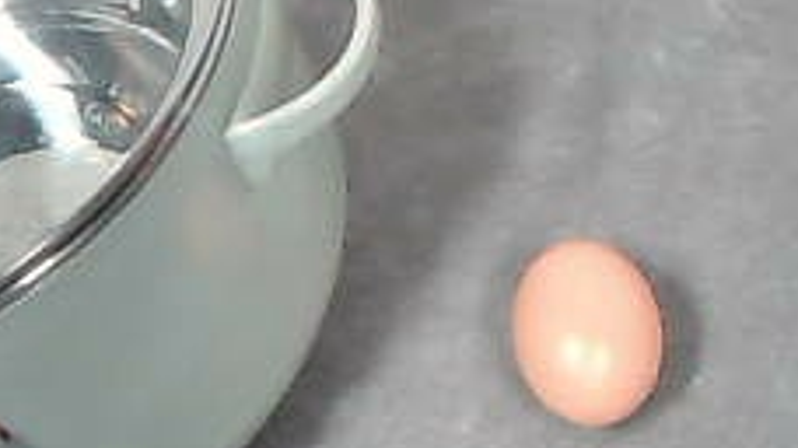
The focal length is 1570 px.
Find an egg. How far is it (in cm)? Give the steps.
Pixel: (593, 327)
Edges: (589, 239), (589, 425)
Size in pixels = 425 - 239 = 186 px
True size ≈ 5.5 cm
Depth = focal length × true size / size in pixels = 1570 × 5.5 / 186 = 46.4 cm
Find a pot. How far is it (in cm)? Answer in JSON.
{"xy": [180, 299], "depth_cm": 41.5}
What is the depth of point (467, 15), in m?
0.574
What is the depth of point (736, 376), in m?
0.460
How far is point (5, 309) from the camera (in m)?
0.381
